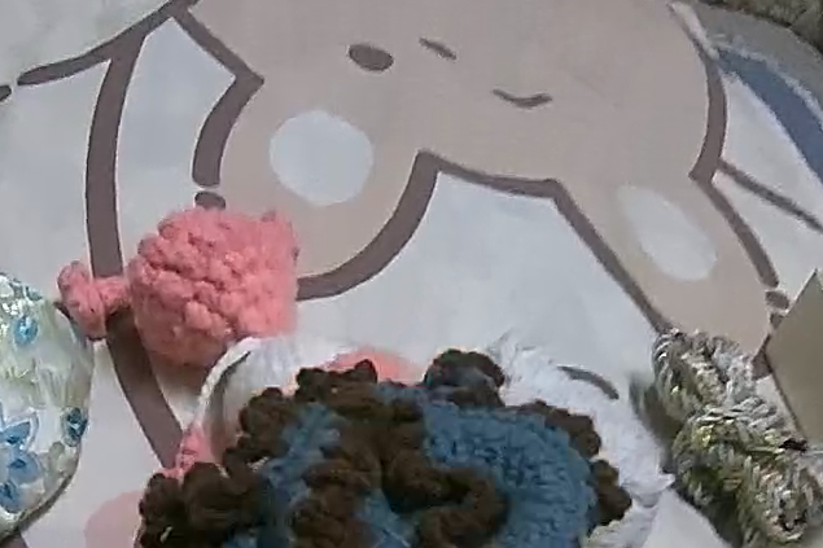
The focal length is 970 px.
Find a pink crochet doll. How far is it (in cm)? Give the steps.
Position in the image: (209, 281)
Edge pixels: (159, 225), (217, 358)
Size in pixels = sqrt((217 - 159)**2 + (358 - 225)**2) = 145 px
Physical size ~ 4.3 cm
Distance from the camera = focal length * physical size / size in pixels = 970 * 4.3 / 145 = 28.8 cm
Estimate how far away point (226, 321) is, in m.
0.28
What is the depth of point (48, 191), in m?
0.34
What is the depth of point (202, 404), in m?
0.27
